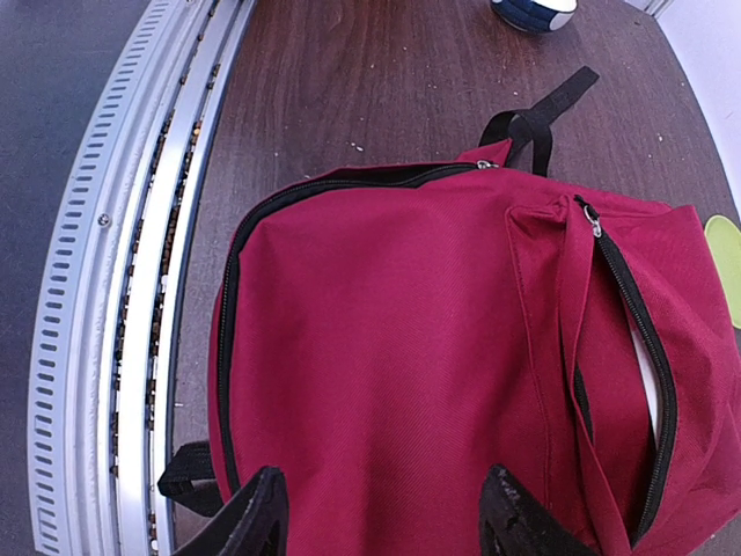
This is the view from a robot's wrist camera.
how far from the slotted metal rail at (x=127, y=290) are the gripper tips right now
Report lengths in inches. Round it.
10in
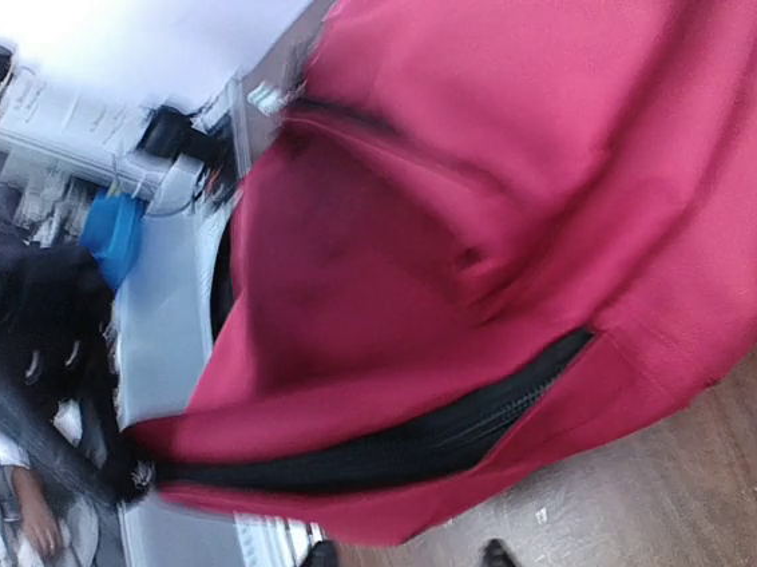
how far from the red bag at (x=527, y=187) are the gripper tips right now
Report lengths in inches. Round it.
5in
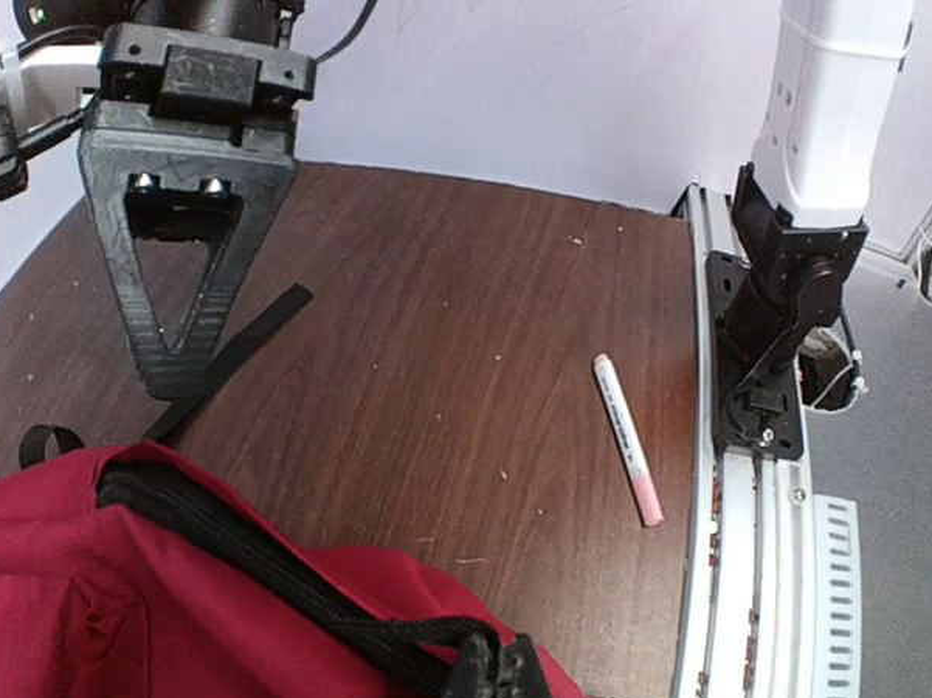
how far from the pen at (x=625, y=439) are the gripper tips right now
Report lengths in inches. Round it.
10in
